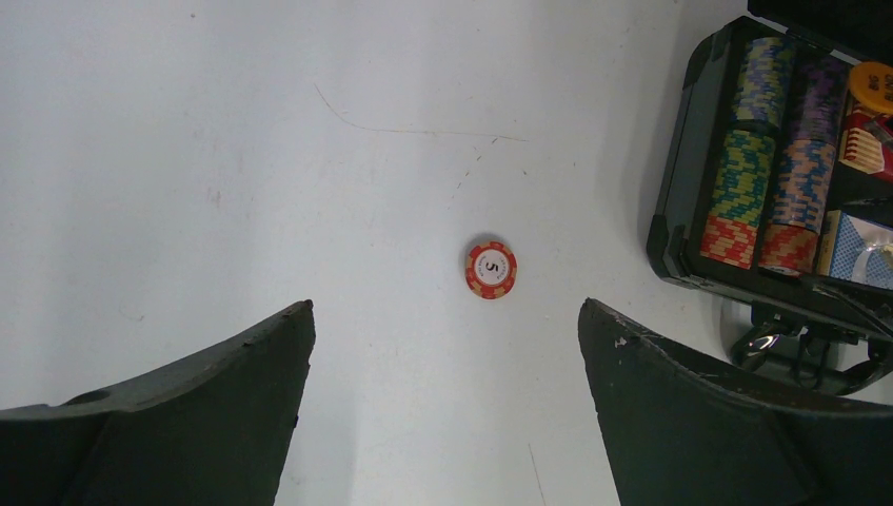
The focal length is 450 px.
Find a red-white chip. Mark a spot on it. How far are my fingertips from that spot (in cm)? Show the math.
Where the fingertips would meet: pixel (444, 312), depth ~ 14.9 cm
Red-white chip: pixel (491, 264), depth ~ 34.4 cm
Forward = object depth - fingertip depth = 34.4 - 14.9 = 19.5 cm
Right of the fingertips ~ 3.3 cm
Down from the fingertips ~ -1.1 cm
Total distance = sqrt(forward**2 + right**2 + down**2) = sqrt(19.5**2 + 3.3**2 + (-1.1)**2) = 19.8 cm
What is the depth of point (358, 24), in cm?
33.5
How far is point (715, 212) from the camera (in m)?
0.329
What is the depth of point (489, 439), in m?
0.345
